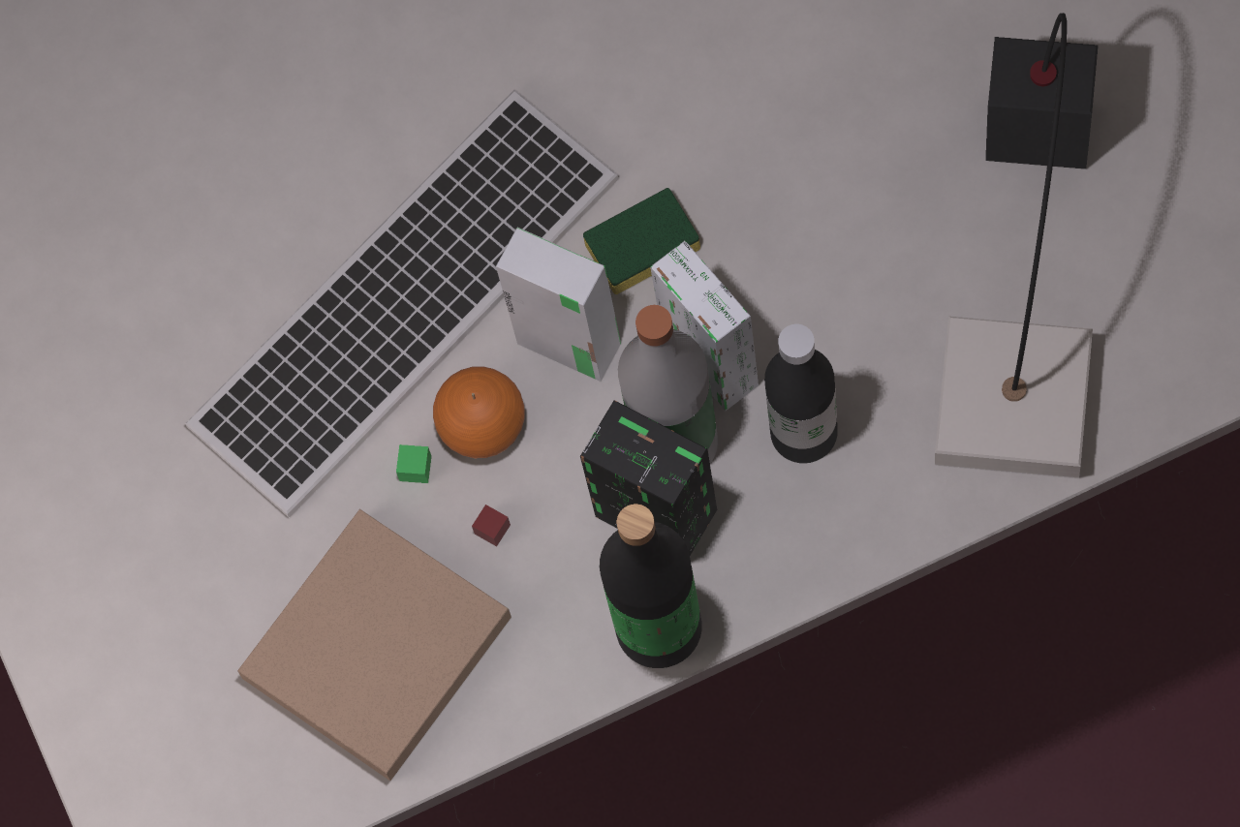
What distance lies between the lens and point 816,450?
11.208 ft

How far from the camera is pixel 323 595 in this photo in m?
3.40

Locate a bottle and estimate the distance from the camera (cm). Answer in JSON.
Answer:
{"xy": [668, 379], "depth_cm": 324.2}

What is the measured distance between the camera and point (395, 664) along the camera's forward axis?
11.084 feet

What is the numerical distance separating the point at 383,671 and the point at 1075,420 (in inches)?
25.38

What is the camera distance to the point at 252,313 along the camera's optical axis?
3528 millimetres

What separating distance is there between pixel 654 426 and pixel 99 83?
690mm

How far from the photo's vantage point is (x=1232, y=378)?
3.44 metres

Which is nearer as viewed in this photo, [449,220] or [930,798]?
[449,220]

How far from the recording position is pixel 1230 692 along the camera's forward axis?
3977 millimetres

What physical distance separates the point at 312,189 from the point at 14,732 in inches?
31.91

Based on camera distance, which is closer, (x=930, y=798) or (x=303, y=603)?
(x=303, y=603)

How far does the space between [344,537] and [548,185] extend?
0.38 m

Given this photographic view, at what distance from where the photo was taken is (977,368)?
11.232ft

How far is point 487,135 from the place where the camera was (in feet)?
11.65

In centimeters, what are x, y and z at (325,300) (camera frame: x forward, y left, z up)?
(350.9, 26.7, 10.2)

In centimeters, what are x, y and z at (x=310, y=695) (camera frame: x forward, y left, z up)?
(337.5, 26.9, -24.6)
